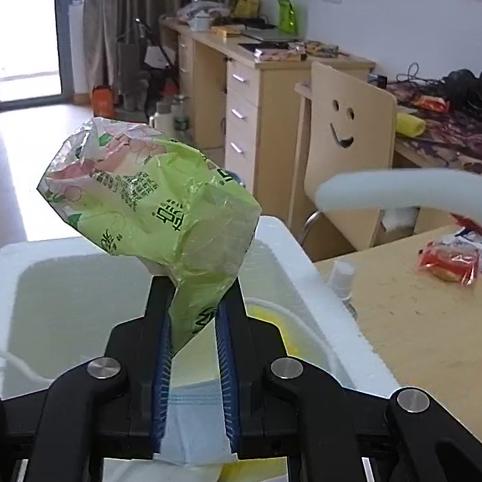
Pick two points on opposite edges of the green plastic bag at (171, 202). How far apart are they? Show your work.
Real size ≈ 3.7 cm
Endpoints: (112, 253), (215, 165)
Size in pixels = √((215 - 112)² + (253 - 165)²) = 135 px
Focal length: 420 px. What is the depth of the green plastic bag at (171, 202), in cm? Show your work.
Depth = focal length × real size / size in pixels = 420 × 3.7 / 135 = 11.5 cm
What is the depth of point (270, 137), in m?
1.657
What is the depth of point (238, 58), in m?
1.703
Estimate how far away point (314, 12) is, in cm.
204.1
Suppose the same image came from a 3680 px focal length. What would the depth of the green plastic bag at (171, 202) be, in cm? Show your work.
Depth = focal length × real size / size in pixels = 3680 × 3.7 / 135 = 100.9 cm
